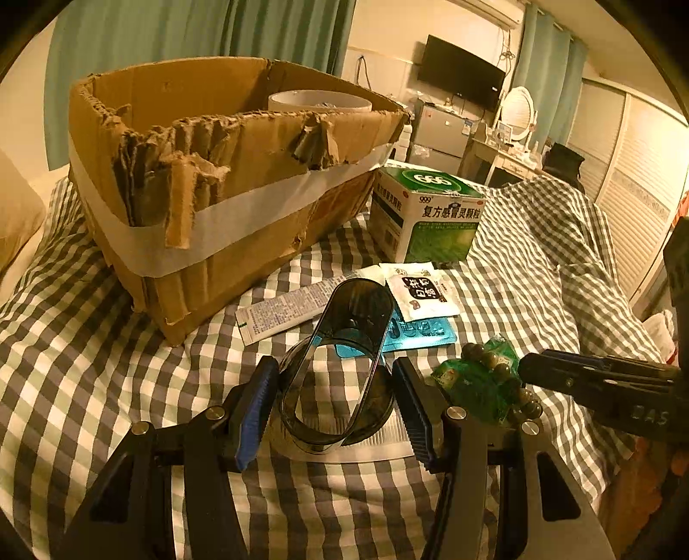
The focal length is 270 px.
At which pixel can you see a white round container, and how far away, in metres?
[318, 101], 0.176 metres

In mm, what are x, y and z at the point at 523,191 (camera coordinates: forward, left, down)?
(434, -410, -221)

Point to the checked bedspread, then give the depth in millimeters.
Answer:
(129, 388), 119 millimeters

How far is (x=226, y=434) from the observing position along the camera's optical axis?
0.070 metres

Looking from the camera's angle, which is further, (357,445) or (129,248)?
(357,445)

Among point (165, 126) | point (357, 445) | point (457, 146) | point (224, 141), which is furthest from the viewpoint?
point (457, 146)

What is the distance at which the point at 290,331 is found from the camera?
0.587ft

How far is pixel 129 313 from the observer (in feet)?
0.514

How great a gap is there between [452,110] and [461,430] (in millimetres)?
1958

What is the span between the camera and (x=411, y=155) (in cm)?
151.5

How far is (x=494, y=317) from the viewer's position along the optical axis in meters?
0.221

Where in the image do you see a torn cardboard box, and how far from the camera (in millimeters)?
[206, 181], 72 millimeters

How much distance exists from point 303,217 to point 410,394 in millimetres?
130

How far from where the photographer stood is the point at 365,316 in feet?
0.370

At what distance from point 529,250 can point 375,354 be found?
394mm

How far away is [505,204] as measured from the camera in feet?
1.459

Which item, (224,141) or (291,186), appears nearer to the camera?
(224,141)

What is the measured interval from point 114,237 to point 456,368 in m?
0.201

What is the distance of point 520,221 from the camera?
41.6 centimetres

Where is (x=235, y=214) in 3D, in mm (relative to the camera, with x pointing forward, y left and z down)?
(109, 44, -35)
